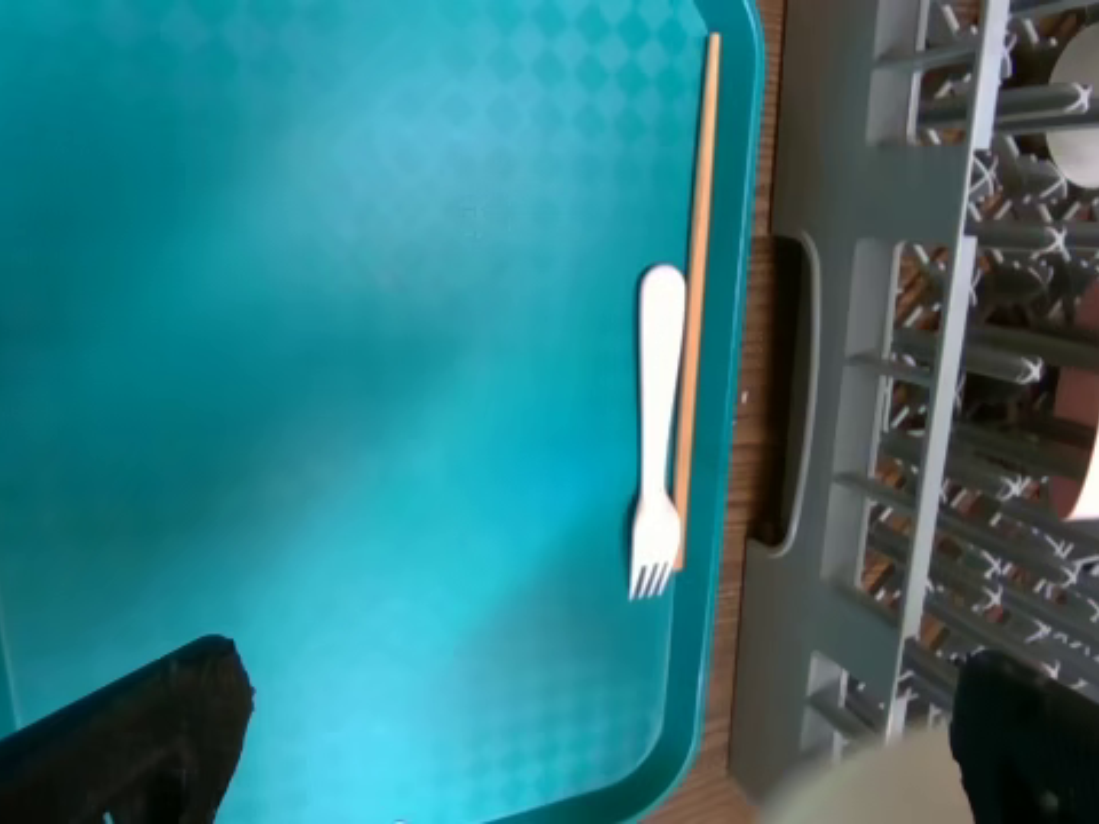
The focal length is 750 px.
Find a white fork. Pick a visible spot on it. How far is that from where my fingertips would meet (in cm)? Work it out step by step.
Where the fingertips would meet: pixel (594, 677), depth ≈ 9.5 cm
White fork: pixel (662, 287), depth ≈ 32.2 cm
Ahead = object depth - fingertip depth = 32.2 - 9.5 = 22.7 cm
Right of the fingertips ≈ 2.7 cm
Down from the fingertips ≈ -8.9 cm
Total distance = √(ahead² + right² + down²) = √(22.7² + 2.7² + (-8.9)²) = 24.5 cm
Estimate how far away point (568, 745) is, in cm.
37.4
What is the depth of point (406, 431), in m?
0.299
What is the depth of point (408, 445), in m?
0.300
